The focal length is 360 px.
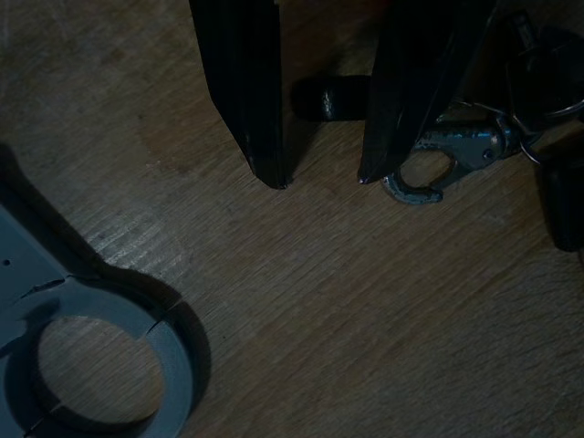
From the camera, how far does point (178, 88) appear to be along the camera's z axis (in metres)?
0.108

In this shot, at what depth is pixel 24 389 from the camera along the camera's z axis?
118 mm

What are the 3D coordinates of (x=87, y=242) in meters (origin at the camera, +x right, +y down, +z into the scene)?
(-0.065, 0.005, 0.115)

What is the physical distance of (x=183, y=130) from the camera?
0.110 metres

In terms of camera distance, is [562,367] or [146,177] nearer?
[146,177]

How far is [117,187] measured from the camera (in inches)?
4.41

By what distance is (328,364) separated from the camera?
0.128 meters

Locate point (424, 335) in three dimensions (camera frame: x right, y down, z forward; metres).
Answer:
(0.048, 0.039, 0.129)

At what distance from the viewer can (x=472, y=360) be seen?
0.132 meters

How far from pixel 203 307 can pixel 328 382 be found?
0.171ft

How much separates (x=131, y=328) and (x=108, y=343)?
0.018 meters

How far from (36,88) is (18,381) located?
93mm

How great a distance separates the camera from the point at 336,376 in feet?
0.425

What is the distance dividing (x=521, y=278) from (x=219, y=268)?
10.6 cm

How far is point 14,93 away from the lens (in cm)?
10.4

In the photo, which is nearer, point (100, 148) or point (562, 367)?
point (100, 148)

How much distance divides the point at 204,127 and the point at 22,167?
5.7 centimetres

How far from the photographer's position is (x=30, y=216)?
0.356 feet

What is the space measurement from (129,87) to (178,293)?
66 mm

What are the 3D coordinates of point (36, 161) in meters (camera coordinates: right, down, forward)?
(-0.077, -0.019, 0.109)

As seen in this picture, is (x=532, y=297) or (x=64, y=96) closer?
(x=64, y=96)
